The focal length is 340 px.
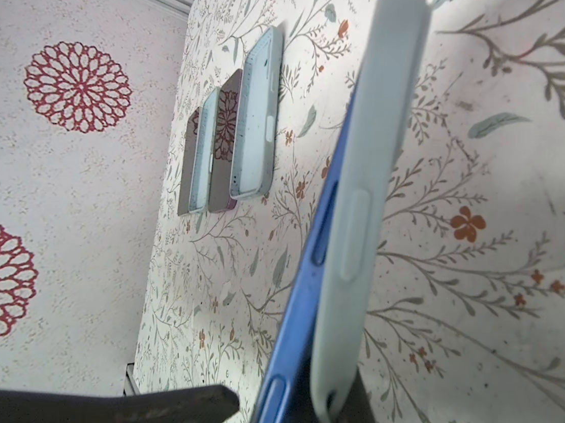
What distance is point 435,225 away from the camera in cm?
14.5

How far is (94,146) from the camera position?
73.5 cm

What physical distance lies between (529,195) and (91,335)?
0.789 meters

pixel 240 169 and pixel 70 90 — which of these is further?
pixel 70 90

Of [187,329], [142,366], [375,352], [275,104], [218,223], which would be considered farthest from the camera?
[142,366]

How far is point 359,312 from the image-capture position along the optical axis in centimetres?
7.4

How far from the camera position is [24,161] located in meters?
0.681

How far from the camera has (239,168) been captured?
14.00 inches

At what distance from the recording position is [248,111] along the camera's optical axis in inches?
14.17

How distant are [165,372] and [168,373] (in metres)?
0.016

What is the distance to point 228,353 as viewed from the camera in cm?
32.7

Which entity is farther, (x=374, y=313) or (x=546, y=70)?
(x=374, y=313)

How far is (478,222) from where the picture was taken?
0.418ft

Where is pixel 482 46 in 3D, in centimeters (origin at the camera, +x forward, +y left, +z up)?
(13.2, -8.7, 6.7)

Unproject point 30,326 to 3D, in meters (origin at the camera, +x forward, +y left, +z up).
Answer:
(0.683, 0.432, -0.184)

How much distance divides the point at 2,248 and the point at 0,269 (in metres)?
0.033

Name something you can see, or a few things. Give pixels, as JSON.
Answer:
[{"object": "pale phone case", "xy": [380, 125]}]

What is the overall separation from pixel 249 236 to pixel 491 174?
22.8 centimetres
